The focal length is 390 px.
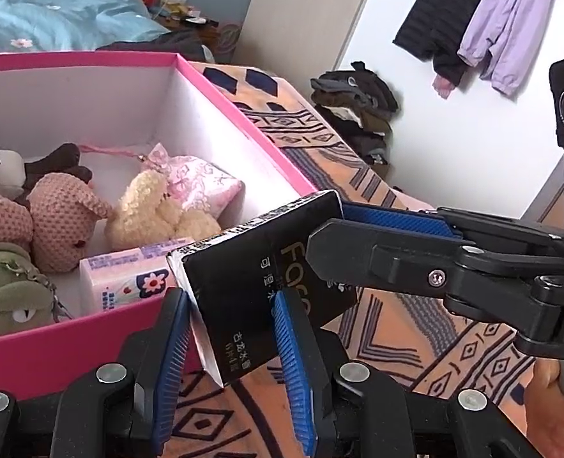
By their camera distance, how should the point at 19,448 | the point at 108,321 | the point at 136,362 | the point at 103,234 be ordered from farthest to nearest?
1. the point at 103,234
2. the point at 108,321
3. the point at 136,362
4. the point at 19,448

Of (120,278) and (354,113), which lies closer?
(120,278)

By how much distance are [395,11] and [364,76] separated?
0.381 meters

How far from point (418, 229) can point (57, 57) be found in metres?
0.285

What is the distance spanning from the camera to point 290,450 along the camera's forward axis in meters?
0.220

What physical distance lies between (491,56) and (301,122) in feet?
3.534

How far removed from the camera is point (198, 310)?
0.115 metres

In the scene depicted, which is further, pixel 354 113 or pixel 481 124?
pixel 354 113

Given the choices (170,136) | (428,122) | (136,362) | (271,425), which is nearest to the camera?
(136,362)

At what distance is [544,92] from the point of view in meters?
1.142

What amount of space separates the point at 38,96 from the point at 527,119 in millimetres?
1497

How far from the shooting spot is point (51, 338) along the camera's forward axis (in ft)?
0.382

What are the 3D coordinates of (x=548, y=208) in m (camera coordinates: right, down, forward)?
(1.000, -0.053, 1.226)

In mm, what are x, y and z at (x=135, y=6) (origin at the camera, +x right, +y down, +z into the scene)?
(-531, -832, 1228)

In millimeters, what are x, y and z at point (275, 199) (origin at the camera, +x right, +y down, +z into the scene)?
(-4, -20, 270)

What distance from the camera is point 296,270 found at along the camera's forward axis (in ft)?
0.434

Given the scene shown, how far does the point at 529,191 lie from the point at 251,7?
1925 millimetres

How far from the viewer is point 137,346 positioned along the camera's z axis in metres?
0.090

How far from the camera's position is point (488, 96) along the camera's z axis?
1.316 meters

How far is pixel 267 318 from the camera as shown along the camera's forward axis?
0.127 meters

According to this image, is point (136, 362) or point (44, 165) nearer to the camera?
point (136, 362)

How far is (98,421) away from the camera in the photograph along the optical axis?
0.201 ft
